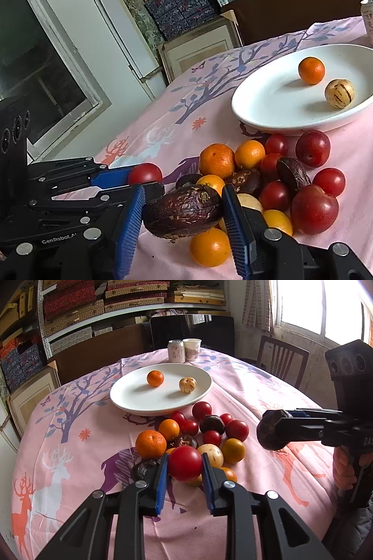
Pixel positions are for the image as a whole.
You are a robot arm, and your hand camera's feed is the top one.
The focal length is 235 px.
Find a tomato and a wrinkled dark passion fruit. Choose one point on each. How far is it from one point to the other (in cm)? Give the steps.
Tomato: pixel (145, 174), depth ≈ 19.2 cm
Wrinkled dark passion fruit: pixel (182, 211), depth ≈ 10.6 cm
Offset in the image plane ≈ 3.2 cm
Depth offset = 19.2 − 10.6 = 8.6 cm
Distance = √(offset in the image plane² + depth offset²) = √(3.2² + 8.6²) = 9.2 cm
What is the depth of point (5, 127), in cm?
12.4
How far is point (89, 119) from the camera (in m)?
1.407
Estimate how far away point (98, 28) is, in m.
1.417
